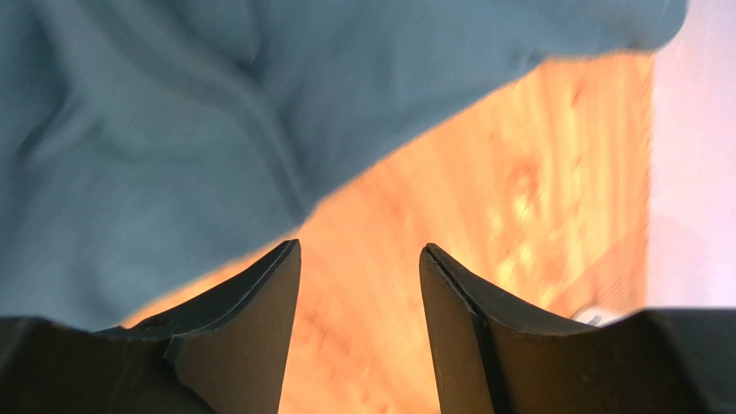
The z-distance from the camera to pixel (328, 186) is 19.7 centimetres.
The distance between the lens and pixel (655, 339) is 3.5 centimetres.
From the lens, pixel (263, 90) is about 16.3 centimetres away.
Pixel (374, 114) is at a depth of 19.5 centimetres.
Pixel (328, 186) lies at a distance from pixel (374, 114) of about 4.4 centimetres.
